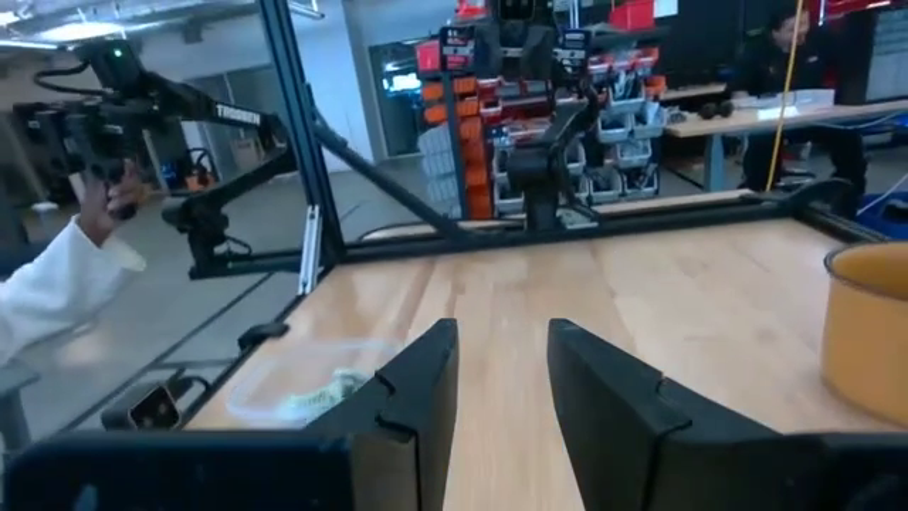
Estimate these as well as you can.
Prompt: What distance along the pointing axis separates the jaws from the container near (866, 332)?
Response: 6.4 in

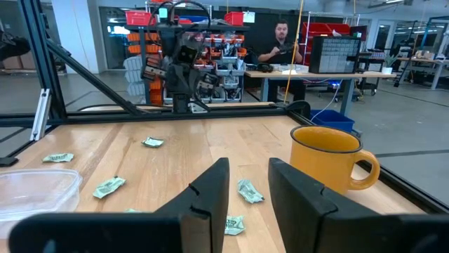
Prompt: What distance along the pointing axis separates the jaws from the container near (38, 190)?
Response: 8.4 in

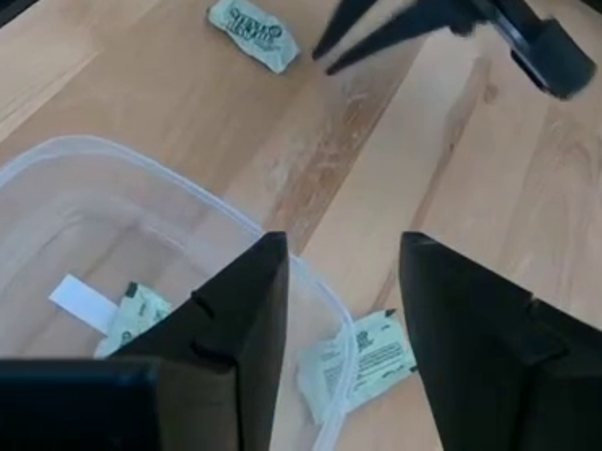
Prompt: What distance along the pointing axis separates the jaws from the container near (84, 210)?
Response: 4.2 in

